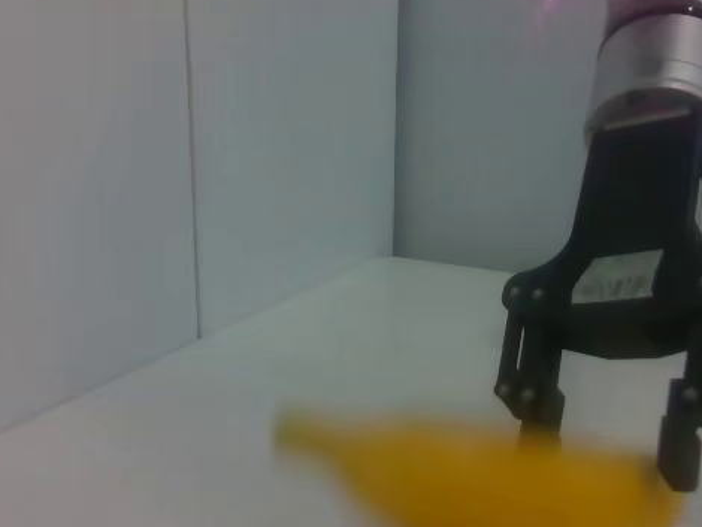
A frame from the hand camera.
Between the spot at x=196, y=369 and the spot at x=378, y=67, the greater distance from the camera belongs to the spot at x=378, y=67.
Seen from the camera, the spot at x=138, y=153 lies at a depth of 696 mm.
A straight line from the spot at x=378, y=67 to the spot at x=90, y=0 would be 459 mm long.
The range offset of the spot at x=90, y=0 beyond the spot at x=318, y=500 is 98 mm.
